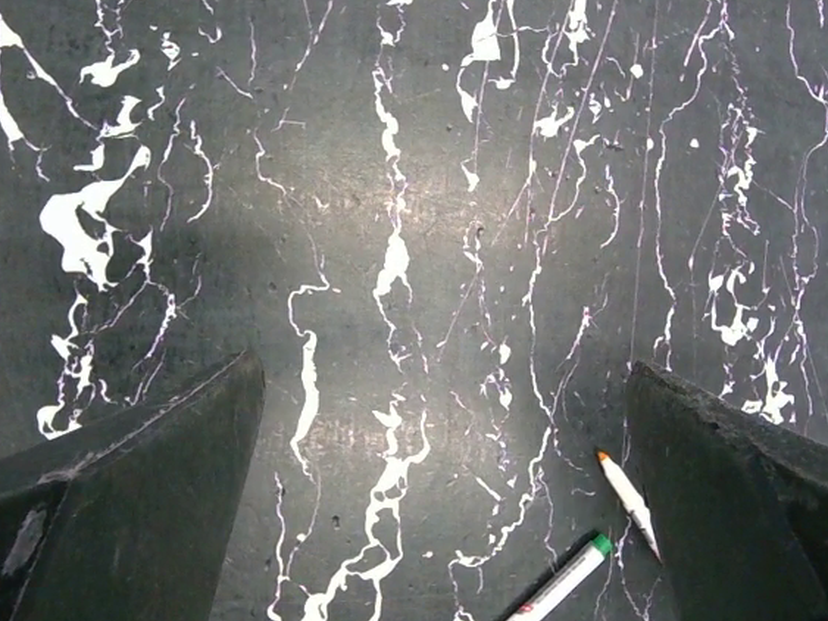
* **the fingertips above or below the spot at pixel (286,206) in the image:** Below
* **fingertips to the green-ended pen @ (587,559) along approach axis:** 1.7 centimetres
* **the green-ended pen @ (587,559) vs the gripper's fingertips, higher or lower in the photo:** Lower
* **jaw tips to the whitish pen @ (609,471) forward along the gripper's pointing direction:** 5.3 centimetres
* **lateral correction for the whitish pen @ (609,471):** Right
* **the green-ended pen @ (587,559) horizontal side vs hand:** Right
